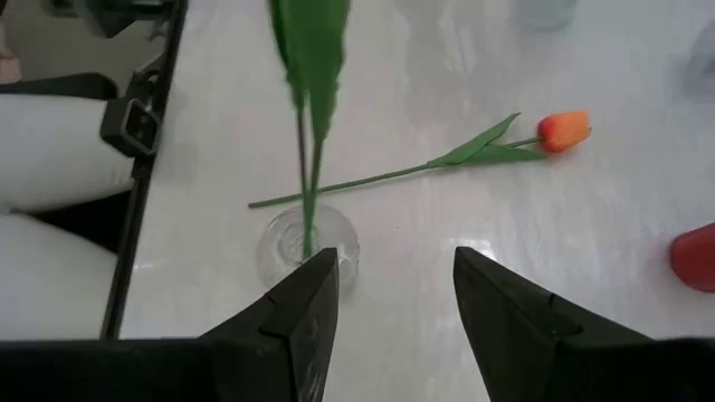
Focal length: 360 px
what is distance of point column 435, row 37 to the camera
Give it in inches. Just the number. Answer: 16.0
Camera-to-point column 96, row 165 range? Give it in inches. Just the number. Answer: 22.3
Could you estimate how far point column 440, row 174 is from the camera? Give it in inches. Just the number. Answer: 13.6
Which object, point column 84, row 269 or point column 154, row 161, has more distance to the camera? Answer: point column 84, row 269
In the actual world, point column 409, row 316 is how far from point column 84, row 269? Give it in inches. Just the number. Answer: 18.0
